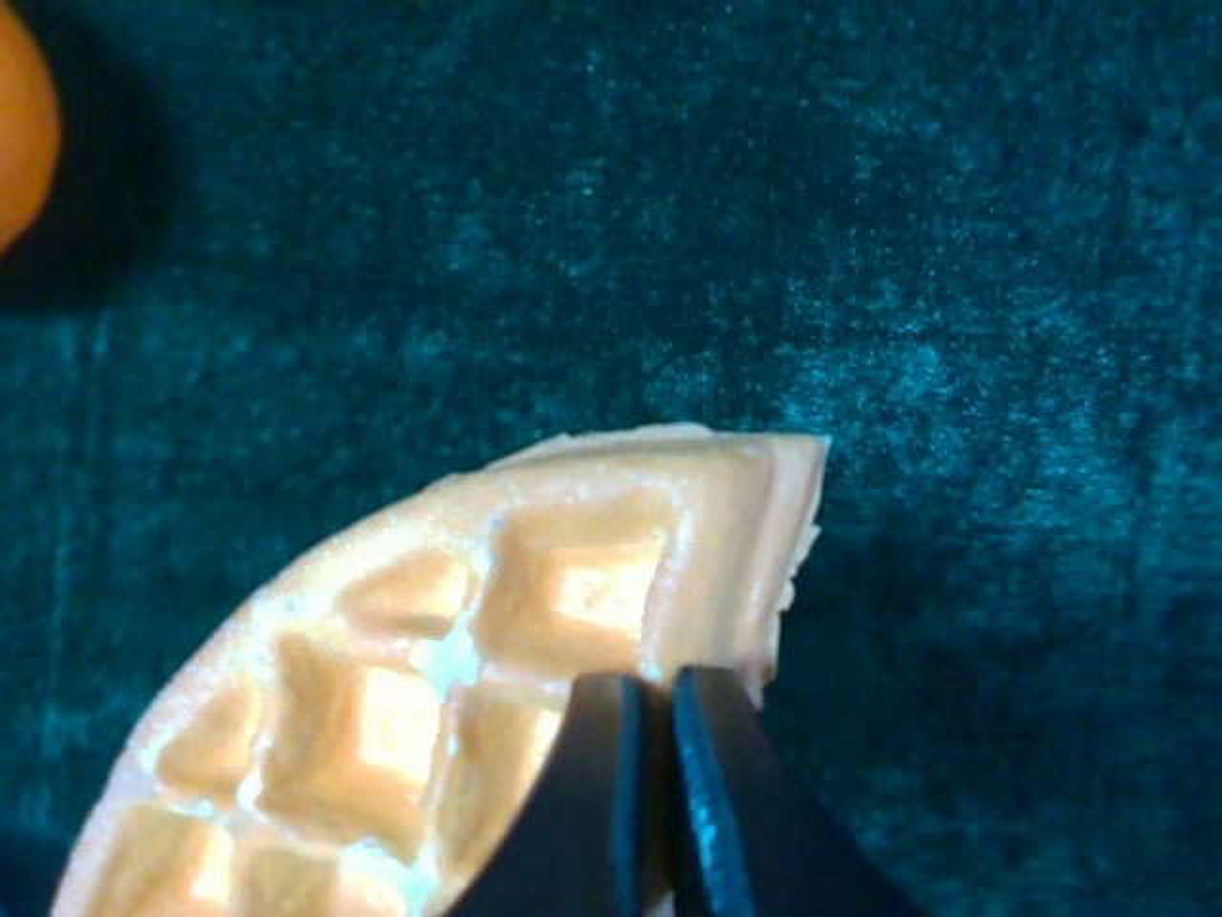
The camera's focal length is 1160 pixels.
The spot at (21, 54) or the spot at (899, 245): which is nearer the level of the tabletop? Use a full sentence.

The one that's lower is the spot at (899, 245).

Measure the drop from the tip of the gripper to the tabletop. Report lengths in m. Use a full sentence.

The fingertips are 0.177 m off the tabletop.

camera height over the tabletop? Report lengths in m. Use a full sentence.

The camera is 0.290 m above the tabletop.

